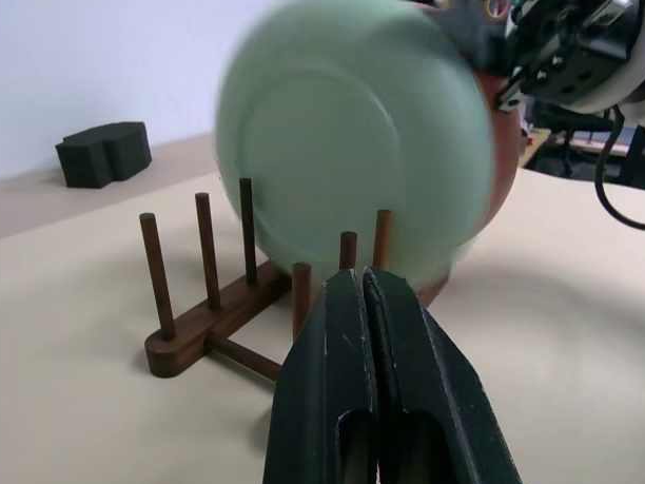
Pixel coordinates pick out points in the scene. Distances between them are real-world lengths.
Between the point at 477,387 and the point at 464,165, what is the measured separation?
167mm

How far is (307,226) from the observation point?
268 mm

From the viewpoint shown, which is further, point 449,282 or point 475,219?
point 449,282

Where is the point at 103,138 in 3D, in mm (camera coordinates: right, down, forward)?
(-282, -133, 534)

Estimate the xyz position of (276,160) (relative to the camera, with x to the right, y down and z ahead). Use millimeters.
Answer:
(-29, -51, 261)

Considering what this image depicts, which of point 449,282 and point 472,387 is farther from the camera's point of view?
point 449,282

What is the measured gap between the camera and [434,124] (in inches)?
8.11

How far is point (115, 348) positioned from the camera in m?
0.256

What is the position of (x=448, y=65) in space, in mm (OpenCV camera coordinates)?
(61, -86, 203)

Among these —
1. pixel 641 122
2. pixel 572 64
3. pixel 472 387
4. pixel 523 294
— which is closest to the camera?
pixel 472 387

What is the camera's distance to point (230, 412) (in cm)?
21.6

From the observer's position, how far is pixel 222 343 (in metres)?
0.252

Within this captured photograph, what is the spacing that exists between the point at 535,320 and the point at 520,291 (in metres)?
0.039

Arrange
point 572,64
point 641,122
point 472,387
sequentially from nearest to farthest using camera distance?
point 472,387, point 572,64, point 641,122

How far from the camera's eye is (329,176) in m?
0.245

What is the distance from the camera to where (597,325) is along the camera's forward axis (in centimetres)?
29.6

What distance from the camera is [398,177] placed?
0.730 ft

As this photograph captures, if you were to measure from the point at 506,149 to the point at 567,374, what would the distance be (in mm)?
142

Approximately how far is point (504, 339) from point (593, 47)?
0.178m

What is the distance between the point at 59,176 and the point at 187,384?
463 millimetres

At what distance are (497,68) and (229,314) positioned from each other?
21.6 cm

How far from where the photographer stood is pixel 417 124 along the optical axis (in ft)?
0.683

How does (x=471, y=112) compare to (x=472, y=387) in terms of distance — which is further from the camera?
(x=471, y=112)
